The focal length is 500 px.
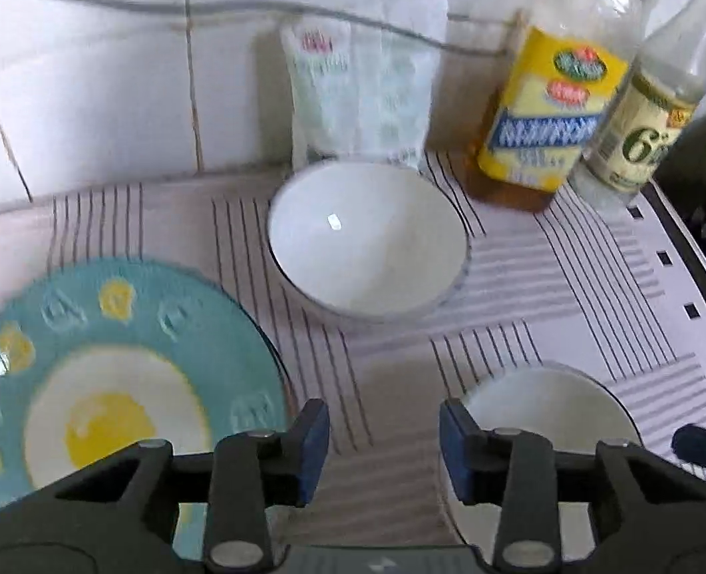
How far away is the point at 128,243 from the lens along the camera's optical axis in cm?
33.7

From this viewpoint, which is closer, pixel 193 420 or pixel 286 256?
pixel 193 420

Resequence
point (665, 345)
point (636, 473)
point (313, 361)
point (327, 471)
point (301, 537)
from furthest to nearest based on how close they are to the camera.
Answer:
1. point (665, 345)
2. point (313, 361)
3. point (327, 471)
4. point (301, 537)
5. point (636, 473)

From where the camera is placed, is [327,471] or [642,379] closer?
[327,471]

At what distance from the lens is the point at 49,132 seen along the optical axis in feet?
1.01

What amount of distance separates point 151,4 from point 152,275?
6.72 inches

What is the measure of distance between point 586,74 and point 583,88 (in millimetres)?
12

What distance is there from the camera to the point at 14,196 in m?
0.34

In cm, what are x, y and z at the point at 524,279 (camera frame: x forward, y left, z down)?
(36.4, -13.0, -0.6)

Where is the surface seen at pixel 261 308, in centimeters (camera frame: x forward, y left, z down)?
(32.2, 6.0, 1.4)

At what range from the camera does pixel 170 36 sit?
11.11 inches

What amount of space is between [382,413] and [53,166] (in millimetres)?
308

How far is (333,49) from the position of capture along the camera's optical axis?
0.961 feet

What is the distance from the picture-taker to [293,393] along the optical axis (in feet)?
0.92

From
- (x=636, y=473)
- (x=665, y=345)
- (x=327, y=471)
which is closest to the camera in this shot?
(x=636, y=473)

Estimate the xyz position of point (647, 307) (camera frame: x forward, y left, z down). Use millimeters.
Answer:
(368, -248, 16)

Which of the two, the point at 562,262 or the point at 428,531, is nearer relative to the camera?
the point at 428,531

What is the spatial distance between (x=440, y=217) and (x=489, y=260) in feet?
0.24

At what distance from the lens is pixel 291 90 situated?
348 millimetres

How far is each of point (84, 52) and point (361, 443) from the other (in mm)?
307

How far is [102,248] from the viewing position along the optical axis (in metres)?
0.33

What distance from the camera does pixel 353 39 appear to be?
0.958 ft

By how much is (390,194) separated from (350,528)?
0.693ft
